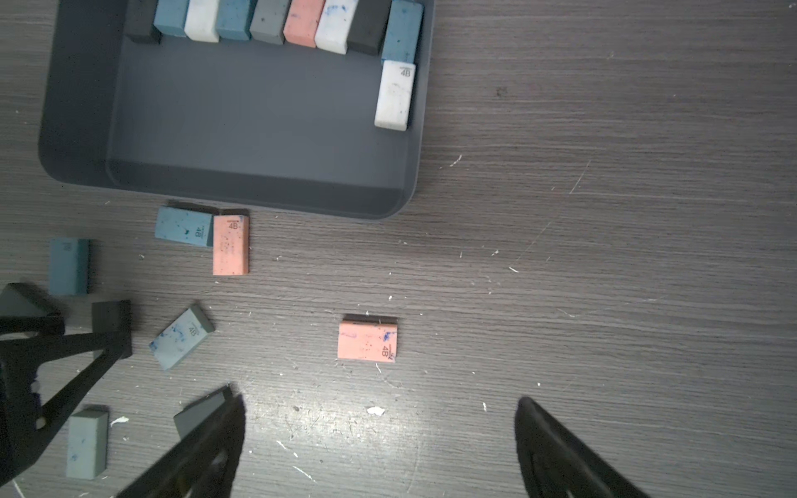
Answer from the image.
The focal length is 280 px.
Would a 0.55 inches slot accommodate the pink eraser near (231, 227) widthwise? -> no
